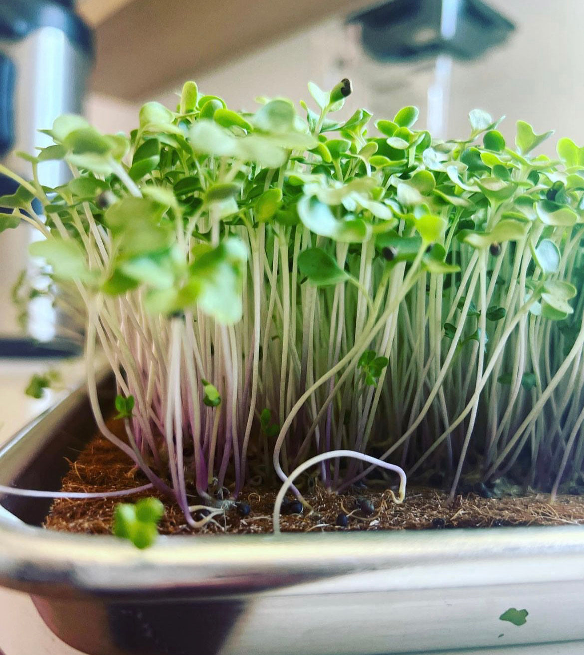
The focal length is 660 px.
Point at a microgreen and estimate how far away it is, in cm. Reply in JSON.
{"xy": [139, 521], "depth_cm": 11.0}
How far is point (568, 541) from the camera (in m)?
0.123
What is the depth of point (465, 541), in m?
0.120
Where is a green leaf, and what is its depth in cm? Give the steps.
Position in the image: (220, 280)
Endpoints: (216, 320), (224, 239)
Span in the image = sqrt((224 - 216)^2 + (320 - 239)^2) = 81 px
Actual span ≈ 1.2 cm
Distance = focal length * actual span / span in the image = 660 * 1.2 / 81 = 9.8 cm
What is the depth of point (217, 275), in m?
0.094
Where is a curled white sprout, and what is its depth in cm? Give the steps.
Position in the image: (332, 457)
Endpoints: (277, 491), (402, 468)
Span in the image = sqrt((402 - 277)^2 + (491 - 468)^2) = 127 px
Actual span ≈ 2.6 cm
Distance = focal length * actual span / span in the image = 660 * 2.6 / 127 = 13.5 cm
